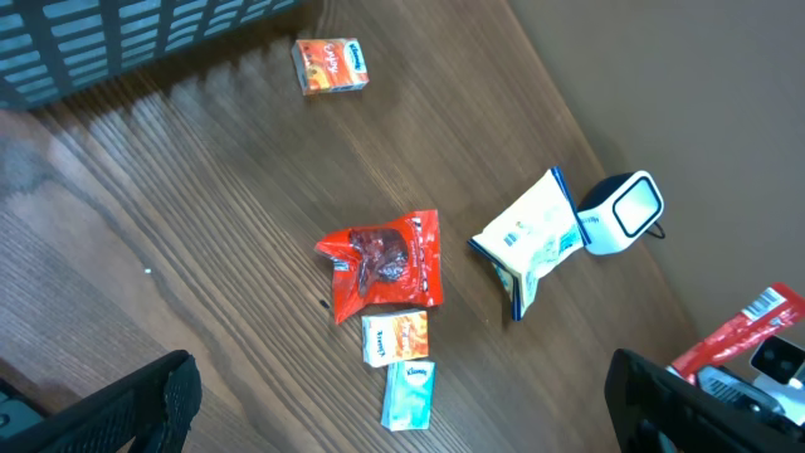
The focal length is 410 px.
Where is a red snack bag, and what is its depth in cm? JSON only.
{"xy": [386, 257], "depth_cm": 42.6}
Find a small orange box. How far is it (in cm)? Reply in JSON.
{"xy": [328, 58], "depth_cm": 43.6}
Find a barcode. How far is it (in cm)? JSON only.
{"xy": [767, 302], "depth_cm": 38.6}
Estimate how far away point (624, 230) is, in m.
0.624
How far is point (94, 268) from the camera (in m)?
0.337
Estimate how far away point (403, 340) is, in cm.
44.6
